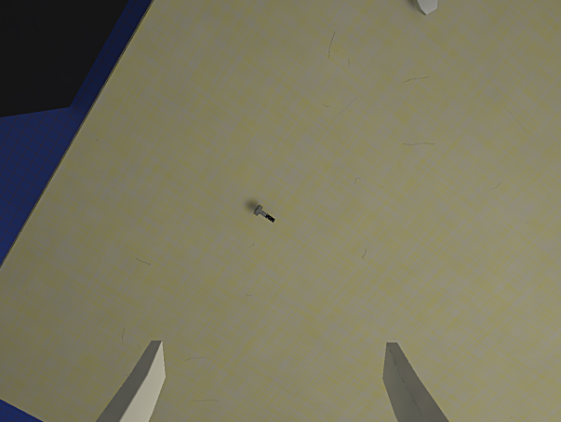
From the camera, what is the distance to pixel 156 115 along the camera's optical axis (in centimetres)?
33.7

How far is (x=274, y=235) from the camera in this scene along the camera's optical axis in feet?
1.213

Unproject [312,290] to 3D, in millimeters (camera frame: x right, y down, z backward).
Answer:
(29, 74, -387)

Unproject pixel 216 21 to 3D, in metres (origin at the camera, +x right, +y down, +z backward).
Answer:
(-0.049, -0.145, -0.315)

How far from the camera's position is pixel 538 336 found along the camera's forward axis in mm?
402

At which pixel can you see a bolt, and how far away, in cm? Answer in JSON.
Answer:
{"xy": [262, 213], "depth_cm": 35.6}

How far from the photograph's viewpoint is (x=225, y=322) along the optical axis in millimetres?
398

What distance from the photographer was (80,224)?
1.205ft

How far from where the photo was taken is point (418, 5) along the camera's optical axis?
305 millimetres

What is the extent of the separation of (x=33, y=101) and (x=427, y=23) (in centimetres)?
99.7

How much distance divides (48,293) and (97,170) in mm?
134

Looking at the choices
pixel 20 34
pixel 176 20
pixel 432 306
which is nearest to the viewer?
pixel 176 20

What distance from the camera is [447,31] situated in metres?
0.317

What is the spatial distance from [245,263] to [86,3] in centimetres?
86.6

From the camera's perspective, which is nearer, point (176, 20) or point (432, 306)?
point (176, 20)

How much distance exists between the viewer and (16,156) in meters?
1.256

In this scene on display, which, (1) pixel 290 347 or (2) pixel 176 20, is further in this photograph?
(1) pixel 290 347

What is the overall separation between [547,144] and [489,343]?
0.636 ft
